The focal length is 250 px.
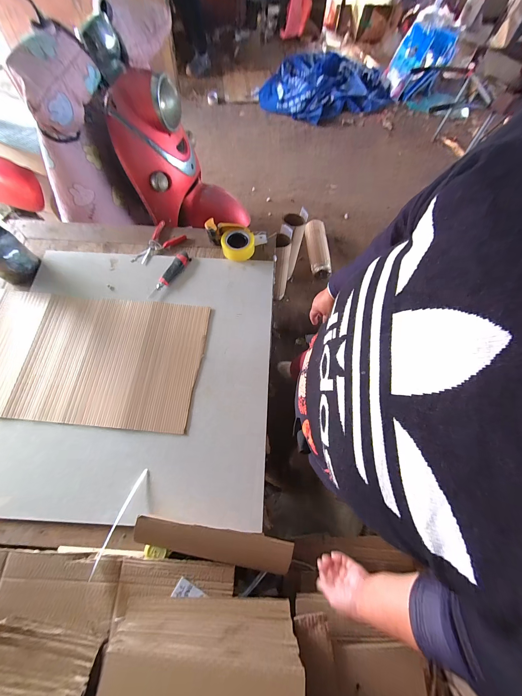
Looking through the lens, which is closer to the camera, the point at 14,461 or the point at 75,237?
the point at 14,461

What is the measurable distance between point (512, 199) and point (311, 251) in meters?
1.728

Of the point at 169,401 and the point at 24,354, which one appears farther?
the point at 24,354

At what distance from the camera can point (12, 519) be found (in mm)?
663

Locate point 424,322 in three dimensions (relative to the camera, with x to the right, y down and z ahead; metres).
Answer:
(0.126, -0.019, 0.196)

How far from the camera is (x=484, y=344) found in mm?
157

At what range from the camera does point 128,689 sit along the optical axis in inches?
26.20

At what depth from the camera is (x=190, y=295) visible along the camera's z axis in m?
0.856

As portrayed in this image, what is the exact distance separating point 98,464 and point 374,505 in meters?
0.750

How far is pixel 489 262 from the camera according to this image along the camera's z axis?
0.162 metres

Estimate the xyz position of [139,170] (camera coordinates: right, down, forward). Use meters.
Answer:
(-0.482, -0.704, 1.009)

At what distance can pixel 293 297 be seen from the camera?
164.7 cm

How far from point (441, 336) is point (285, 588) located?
2.634 ft

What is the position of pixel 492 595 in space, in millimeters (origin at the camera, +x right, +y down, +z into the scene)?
(135, 144, 148)

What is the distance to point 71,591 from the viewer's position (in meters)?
0.565

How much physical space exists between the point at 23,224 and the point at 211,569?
52.72 inches

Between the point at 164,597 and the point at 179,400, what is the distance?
0.439 m

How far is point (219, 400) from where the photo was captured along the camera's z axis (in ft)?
2.426

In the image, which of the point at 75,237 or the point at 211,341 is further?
the point at 75,237

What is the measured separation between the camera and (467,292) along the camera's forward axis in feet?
0.561

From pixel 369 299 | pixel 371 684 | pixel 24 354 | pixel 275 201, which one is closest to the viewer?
pixel 369 299

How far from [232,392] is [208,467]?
213 mm

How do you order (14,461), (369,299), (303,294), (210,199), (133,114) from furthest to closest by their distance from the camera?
(303,294), (210,199), (133,114), (14,461), (369,299)
